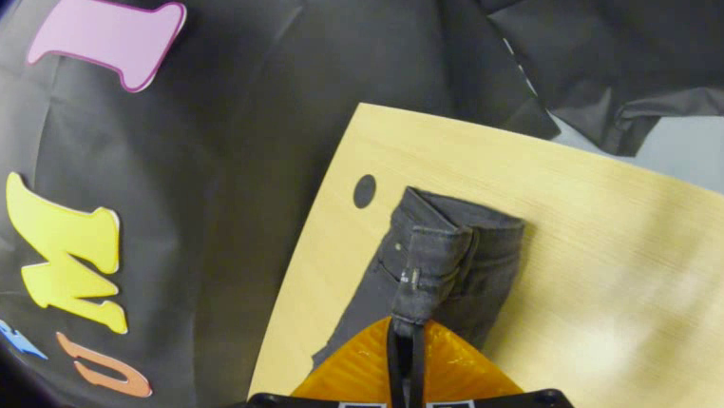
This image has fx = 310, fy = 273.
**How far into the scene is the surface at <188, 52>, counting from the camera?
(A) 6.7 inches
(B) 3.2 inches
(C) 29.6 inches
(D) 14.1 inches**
(D) 14.1 inches

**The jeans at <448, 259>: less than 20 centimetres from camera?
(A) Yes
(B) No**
(A) Yes

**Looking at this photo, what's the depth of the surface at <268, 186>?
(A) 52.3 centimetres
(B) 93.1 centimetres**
(A) 52.3 centimetres

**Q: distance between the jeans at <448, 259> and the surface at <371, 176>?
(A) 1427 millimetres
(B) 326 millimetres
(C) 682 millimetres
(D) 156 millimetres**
(B) 326 millimetres

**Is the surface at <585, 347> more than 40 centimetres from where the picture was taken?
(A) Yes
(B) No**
(B) No

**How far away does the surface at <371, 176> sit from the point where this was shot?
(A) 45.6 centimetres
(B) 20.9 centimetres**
(A) 45.6 centimetres

